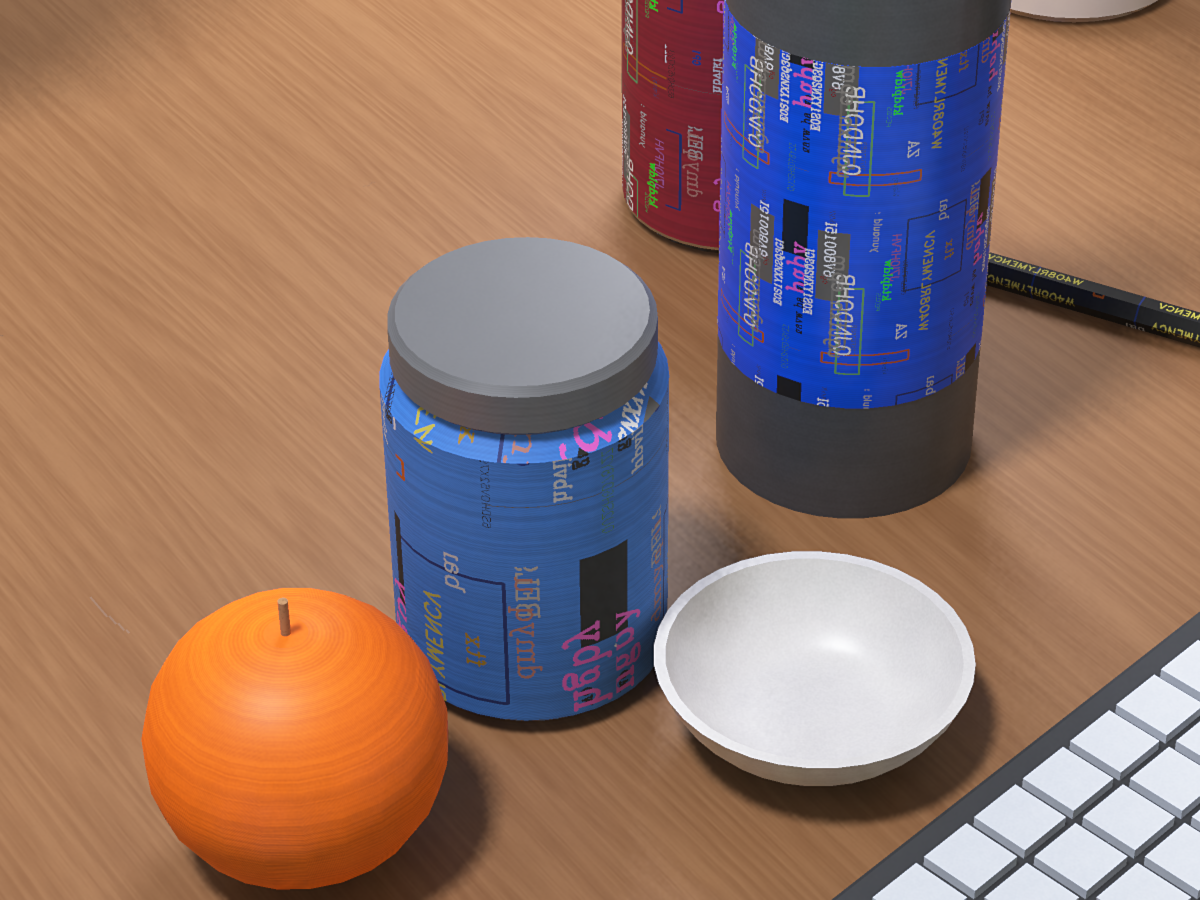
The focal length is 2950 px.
Input: how far the point at (205, 670) from the jar near (528, 475)
No need to be exact. Say it as you would aloud.
Output: Nine centimetres
Input: Depth of the point at (1142, 746) from the viewer? No need to be exact. Say it as you would aloud.
Output: Seventy-five centimetres
Input: Give me the depth of the point at (994, 259). No need to be exact. Say it as you would aloud.
Output: Ninety-three centimetres
